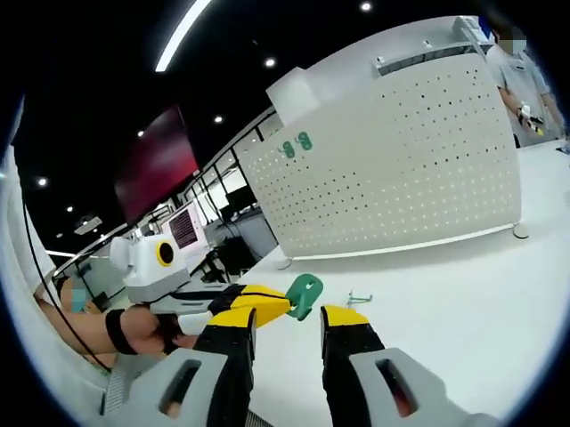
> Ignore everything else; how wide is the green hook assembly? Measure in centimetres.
approximately 2.4 centimetres
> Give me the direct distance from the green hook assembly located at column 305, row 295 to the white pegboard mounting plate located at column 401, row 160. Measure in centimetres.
approximately 31.9 centimetres
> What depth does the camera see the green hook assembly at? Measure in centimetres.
approximately 14.5 centimetres
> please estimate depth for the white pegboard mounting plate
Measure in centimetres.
approximately 30.8 centimetres
